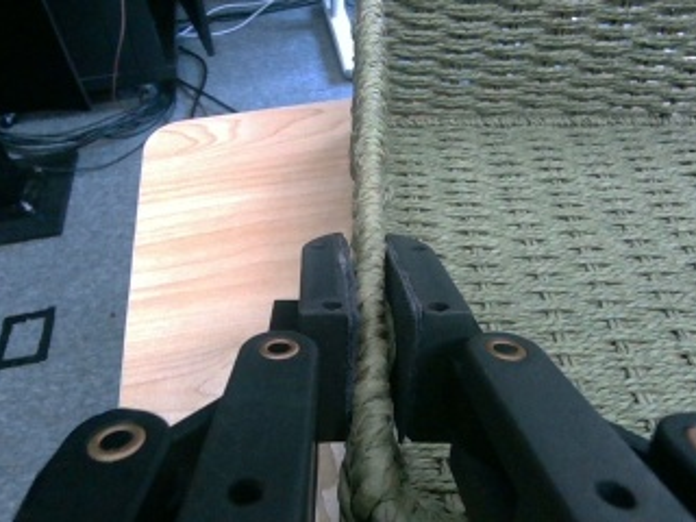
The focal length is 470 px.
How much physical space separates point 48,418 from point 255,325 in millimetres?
784

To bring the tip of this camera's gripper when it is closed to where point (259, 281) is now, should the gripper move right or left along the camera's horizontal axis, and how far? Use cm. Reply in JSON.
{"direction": "left", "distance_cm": 4.7}

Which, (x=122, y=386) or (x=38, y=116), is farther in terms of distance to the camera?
(x=38, y=116)

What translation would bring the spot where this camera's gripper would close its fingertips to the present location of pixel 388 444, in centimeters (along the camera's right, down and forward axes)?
(0.4, 2.3, -3.5)

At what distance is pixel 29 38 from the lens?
1011 millimetres

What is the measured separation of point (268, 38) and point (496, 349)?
174.4cm

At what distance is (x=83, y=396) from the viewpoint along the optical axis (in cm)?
81.1

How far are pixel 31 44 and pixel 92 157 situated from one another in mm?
288

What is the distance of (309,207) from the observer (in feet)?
0.867

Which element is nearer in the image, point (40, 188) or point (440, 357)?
point (440, 357)

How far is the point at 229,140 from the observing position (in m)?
0.303

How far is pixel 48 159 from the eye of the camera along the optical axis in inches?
46.37

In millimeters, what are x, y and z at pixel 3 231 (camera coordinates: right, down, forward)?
(-803, -69, 1045)

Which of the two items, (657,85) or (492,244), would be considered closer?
(492,244)

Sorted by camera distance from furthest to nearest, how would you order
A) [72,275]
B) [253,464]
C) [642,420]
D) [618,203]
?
[72,275]
[618,203]
[642,420]
[253,464]

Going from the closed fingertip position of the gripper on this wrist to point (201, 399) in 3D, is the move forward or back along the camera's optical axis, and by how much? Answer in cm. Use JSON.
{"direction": "forward", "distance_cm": 8.2}

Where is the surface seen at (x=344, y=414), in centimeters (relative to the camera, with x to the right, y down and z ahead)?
(-0.1, 2.7, 8.2)

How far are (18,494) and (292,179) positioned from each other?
0.779 meters

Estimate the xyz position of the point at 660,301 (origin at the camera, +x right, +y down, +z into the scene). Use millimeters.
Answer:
(138, 18, 216)

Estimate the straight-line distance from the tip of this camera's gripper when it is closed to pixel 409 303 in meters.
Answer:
0.032

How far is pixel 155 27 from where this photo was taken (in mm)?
1241

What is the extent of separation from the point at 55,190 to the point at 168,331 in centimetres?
113.1

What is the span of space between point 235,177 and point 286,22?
160.7cm

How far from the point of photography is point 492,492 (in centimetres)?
6.6

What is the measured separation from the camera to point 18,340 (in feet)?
2.894

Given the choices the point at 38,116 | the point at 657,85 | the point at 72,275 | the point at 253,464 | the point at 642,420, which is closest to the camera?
the point at 253,464

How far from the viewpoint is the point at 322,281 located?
91mm
